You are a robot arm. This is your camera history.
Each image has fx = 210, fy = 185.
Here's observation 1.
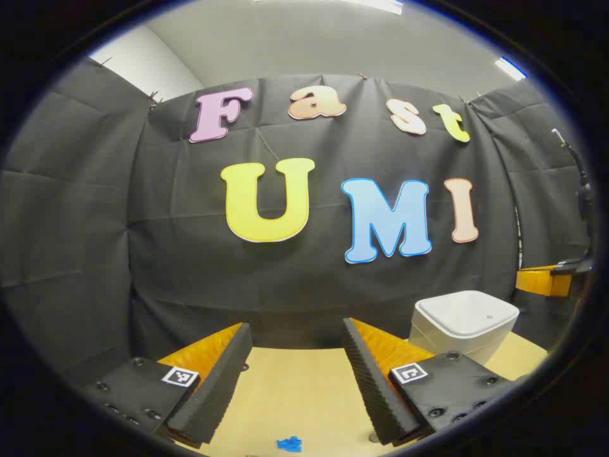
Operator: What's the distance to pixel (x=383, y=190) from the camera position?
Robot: Somewhere near 74.1 centimeters.
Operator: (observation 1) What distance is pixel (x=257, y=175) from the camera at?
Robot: About 71.9 centimeters from the camera.
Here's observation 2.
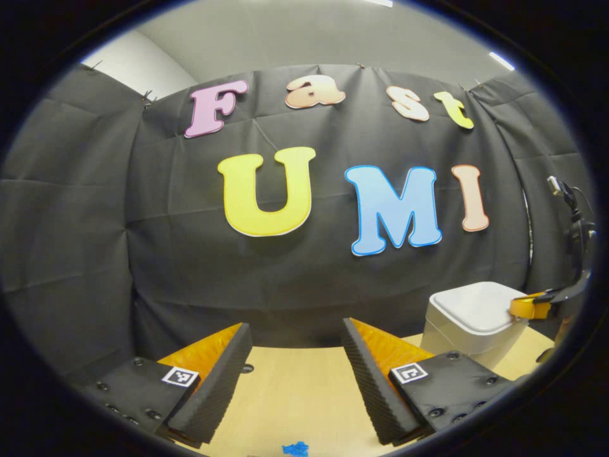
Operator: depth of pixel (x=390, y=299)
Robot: The depth is 66.3 centimeters.
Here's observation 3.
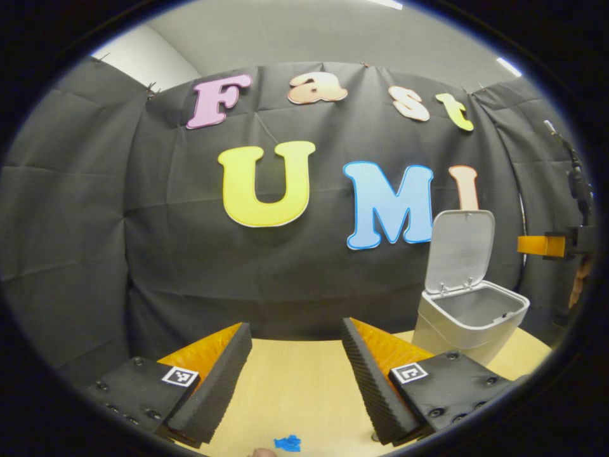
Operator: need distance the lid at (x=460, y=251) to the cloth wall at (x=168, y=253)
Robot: The distance is about 95.1 centimeters.
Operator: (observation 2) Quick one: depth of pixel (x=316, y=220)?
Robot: The depth is 66.9 centimeters.
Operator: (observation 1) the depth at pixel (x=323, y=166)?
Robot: Roughly 73.7 centimeters from the viewpoint.
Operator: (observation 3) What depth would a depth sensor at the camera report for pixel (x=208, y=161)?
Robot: About 68.0 centimeters.
